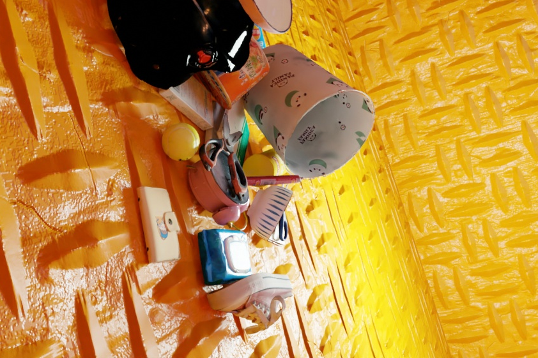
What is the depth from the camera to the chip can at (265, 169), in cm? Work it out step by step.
Edge pixels: (247, 179), (285, 166)
Physical size parallel to the image plane ≈ 9.1 cm
Size in pixels = √((285 − 247)² + (179 − 166)²) = 40 px
Focal length ≈ 590 px
Depth = focal length × physical size ÷ size in pixels = 590 × 9.1 ÷ 40 = 134.2 cm
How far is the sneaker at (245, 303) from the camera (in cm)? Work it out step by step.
Edge pixels: (212, 309), (288, 276)
Physical size parallel to the image plane ≈ 14.4 cm
Size in pixels = √((288 − 212)² + (309 − 276)²) = 83 px
Depth = focal length × physical size ÷ size in pixels = 590 × 14.4 ÷ 83 = 102.4 cm
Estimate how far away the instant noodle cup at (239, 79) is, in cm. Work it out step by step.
Edge pixels: (211, 94), (263, 51)
Physical size parallel to the image plane ≈ 13.4 cm
Size in pixels = √((263 − 211)² + (94 − 51)²) = 67 px
Depth = focal length × physical size ÷ size in pixels = 590 × 13.4 ÷ 67 = 118.0 cm
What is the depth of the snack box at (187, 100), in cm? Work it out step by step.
Edge pixels: (168, 89), (213, 127)
Physical size parallel to the image plane ≈ 11.3 cm
Size in pixels = √((213 − 168)² + (127 − 89)²) = 59 px
Depth = focal length × physical size ÷ size in pixels = 590 × 11.3 ÷ 59 = 113.0 cm
